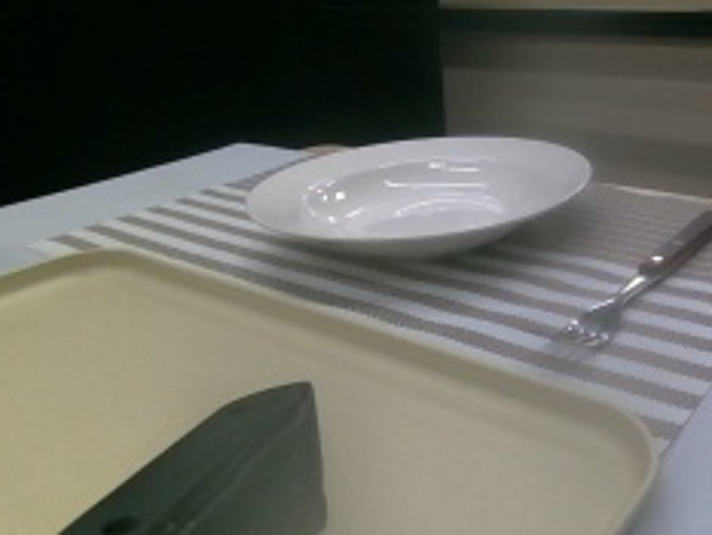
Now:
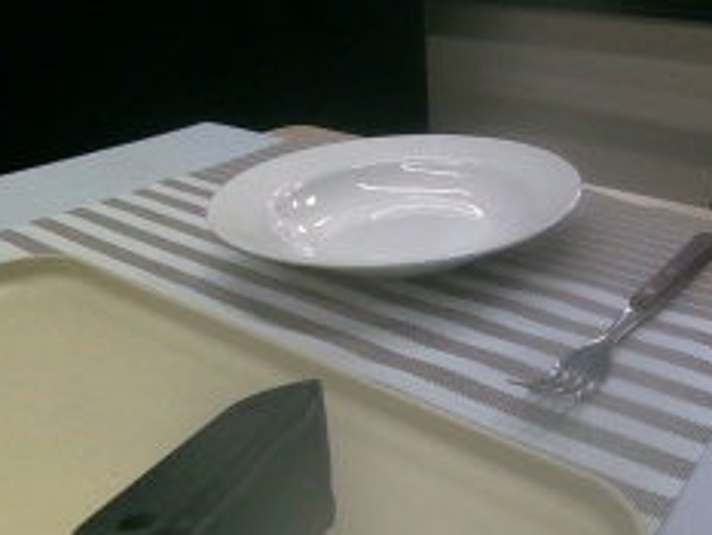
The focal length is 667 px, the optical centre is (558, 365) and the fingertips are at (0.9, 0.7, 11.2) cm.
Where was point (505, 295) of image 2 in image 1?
[522, 270]
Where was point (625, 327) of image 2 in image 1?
[634, 290]
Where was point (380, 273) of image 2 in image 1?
[404, 252]
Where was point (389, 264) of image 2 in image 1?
[412, 237]
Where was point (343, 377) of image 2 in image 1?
[372, 333]
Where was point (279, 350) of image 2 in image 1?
[315, 315]
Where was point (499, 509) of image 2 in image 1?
[519, 433]
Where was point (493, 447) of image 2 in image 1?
[514, 384]
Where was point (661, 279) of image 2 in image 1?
[667, 249]
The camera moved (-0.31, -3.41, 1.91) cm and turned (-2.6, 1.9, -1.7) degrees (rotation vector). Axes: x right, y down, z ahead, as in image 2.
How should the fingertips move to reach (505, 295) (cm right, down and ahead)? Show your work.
Match in image 1: (522, 270)
Lens distortion: small
Corrected for the turn = (522, 270) rotated by (2.6, -1.9, 1.7) degrees = (503, 237)
Disparity in y = 237 − 295 = -58 px
Pixels from centre = 237 − 365 = -128 px
Depth = (focal length × move down − pixels from centre × move ahead) / disparity = (667 × (-3.41) − (-128) × 1.91) / (-58) = (-2274.47 − (-244.48)) / (-58) = -2029.99 / (-58) = 35.0 cm
Right of the camera = (x − centre x) × depth / focal length = (505 − 558) × 35.0 / 667 = -2.8 cm
Down from the camera = (y − centre y) × depth / focal length = (295 − 365) × 35.0 / 667 = -3.7 cm
From the fingertips = (right, down, depth) − fingertips = (-2.8, -3.7, 35.0) − (0.9, 0.7, 11.2) = (-3.7, -4.4, 23.8) cm
Between the fingers? no
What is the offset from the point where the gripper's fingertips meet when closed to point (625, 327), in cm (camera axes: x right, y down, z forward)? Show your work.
Match in image 1: (634, 290)
Lens distortion: small
Corrected for the turn = (634, 290) rotated by (2.6, -1.9, 1.7) degrees = (615, 261)
Disparity in y = 261 − 327 = -66 px
Pixels from centre = 261 − 365 = -104 px
Depth = (focal length × move down − pixels from centre × move ahead) / disparity = (667 × (-3.41) − (-104) × 1.91) / (-66) = (-2274.47 − (-198.64)) / (-66) = -2075.83 / (-66) = 31.5 cm
Right of the camera = (x − centre x) × depth / focal length = (625 − 558) × 31.5 / 667 = 3.2 cm
Down from the camera = (y − centre y) × depth / focal length = (327 − 365) × 31.5 / 667 = -1.8 cm
From the fingertips = (right, down, depth) − fingertips = (3.2, -1.8, 31.5) − (0.9, 0.7, 11.2) = (2.3, -2.5, 20.3) cm
Between the fingers? no
